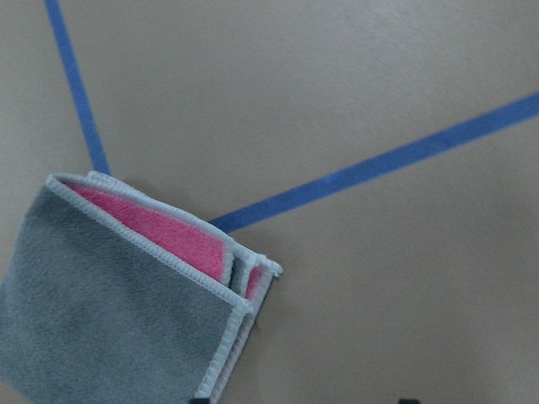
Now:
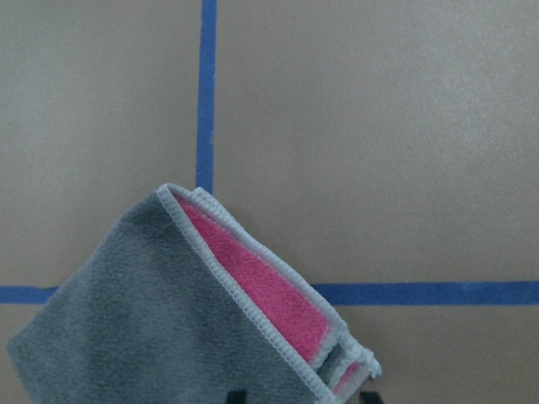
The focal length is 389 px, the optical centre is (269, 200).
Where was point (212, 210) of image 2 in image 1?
[106, 186]
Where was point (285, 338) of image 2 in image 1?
[197, 269]
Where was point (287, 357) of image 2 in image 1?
[201, 282]
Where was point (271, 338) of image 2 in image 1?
[185, 272]
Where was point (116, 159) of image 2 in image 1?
[21, 173]
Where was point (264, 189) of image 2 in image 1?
[151, 156]
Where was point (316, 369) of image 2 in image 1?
[227, 284]
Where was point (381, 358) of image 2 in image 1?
[280, 258]
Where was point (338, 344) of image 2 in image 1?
[237, 258]
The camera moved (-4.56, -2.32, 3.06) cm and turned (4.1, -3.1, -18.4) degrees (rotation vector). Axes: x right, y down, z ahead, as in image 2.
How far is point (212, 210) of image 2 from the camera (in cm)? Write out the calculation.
In image 1: (106, 186)
Lens distortion: small
Corrected for the turn = (106, 186) rotated by (-4.1, 3.1, 18.4) degrees = (139, 167)
Parallax in x = 139 - 212 = -73 px
Pixels from centre = 139 - 269 = -130 px
Depth = (focal length * move right - pixels from centre * move ahead) / parallax = (389 * (-4.56) - (-130) * 3.06) / (-73) = (-1773.84 - (-397.8)) / (-73) = -1376.04 / (-73) = 18.8 cm
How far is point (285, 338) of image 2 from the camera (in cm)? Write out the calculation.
In image 1: (197, 269)
Lens distortion: small
Corrected for the turn = (197, 269) rotated by (-4.1, 3.1, 18.4) degrees = (195, 274)
Parallax in x = 195 - 285 = -90 px
Pixels from centre = 195 - 269 = -74 px
Depth = (focal length * move right - pixels from centre * move ahead) / parallax = (389 * (-4.56) - (-74) * 3.06) / (-90) = (-1773.84 - (-226.44)) / (-90) = -1547.4 / (-90) = 17.2 cm
